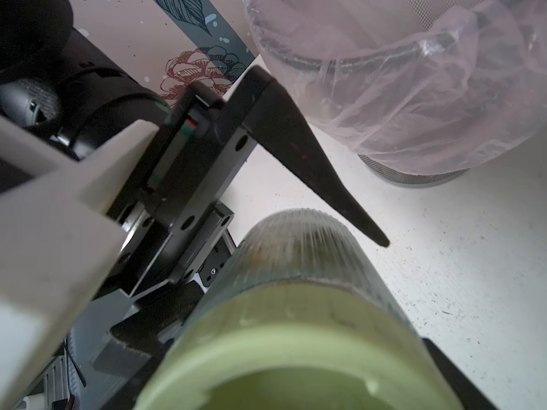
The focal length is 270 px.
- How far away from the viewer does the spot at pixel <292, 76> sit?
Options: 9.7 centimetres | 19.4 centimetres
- 19.4 centimetres
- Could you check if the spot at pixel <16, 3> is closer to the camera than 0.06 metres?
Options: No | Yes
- No
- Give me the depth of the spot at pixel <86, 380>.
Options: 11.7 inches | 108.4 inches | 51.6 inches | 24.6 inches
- 24.6 inches
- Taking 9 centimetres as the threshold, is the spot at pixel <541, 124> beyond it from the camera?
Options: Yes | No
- Yes
